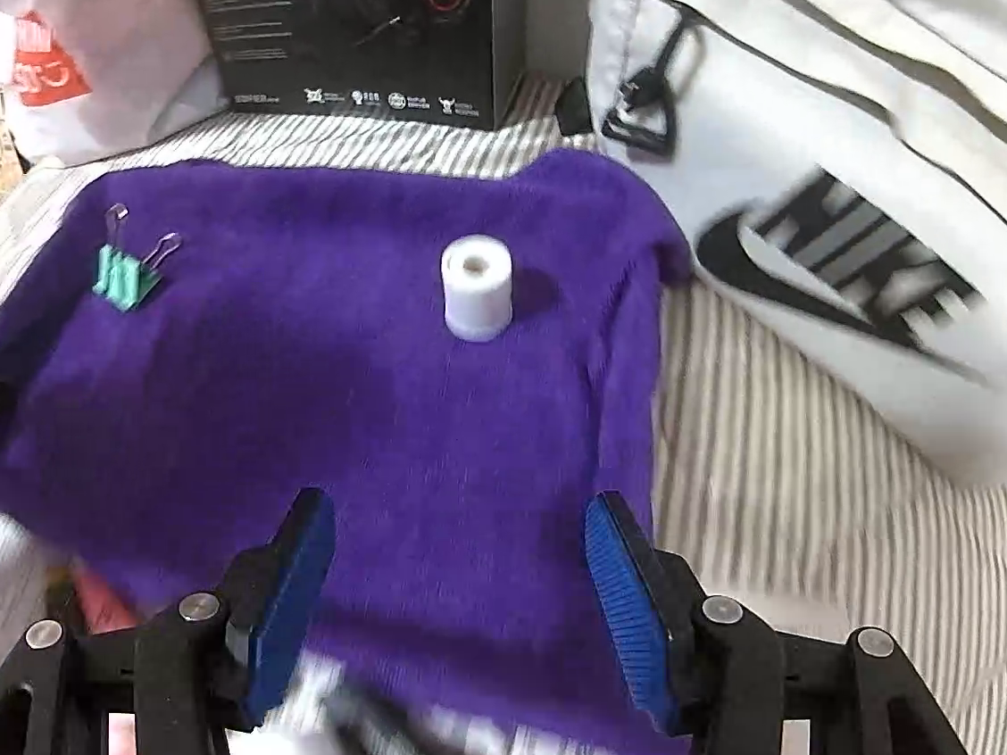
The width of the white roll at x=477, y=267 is twenty-seven millimetres.
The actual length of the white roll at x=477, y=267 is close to forty-five millimetres.
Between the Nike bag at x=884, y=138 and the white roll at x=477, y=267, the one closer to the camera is the Nike bag.
